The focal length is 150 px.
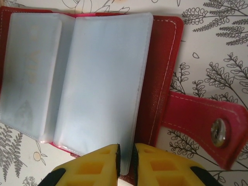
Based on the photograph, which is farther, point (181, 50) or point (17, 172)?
point (17, 172)

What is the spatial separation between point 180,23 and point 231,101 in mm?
51

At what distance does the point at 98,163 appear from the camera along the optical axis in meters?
0.070

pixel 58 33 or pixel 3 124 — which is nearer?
pixel 58 33

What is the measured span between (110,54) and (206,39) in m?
0.055

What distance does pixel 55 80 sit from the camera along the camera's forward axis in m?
0.109

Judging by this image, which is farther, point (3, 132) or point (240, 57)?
point (3, 132)

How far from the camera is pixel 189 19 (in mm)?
87

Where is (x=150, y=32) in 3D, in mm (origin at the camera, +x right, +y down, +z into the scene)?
(14, -32, 80)

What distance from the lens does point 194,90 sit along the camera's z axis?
0.282ft

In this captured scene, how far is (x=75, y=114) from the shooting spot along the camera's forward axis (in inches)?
4.08

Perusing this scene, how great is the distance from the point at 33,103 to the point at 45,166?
54 millimetres

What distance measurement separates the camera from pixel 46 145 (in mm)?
126

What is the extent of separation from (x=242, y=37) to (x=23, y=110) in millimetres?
156

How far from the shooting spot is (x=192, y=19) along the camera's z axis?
0.087 m

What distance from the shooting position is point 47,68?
112mm

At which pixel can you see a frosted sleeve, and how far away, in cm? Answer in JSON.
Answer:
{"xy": [112, 85], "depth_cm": 9.0}

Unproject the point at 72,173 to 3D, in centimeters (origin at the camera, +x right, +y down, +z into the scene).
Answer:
(-2.1, 3.3, 6.1)
